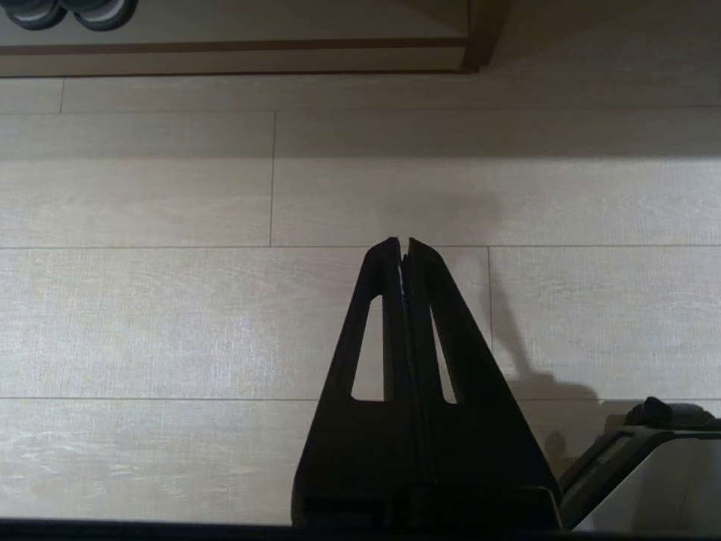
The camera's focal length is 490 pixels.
### In terms of distance to the camera, which is greater: point <664, 491> or point <132, 106>?
point <132, 106>

### Now find how far point <170, 418> is from point <664, 491>. Give it in m. A rough figure will do. Number only.
0.53

### what depth is point <45, 369> at
Give it in m. A rough figure will do. Number only.
0.63

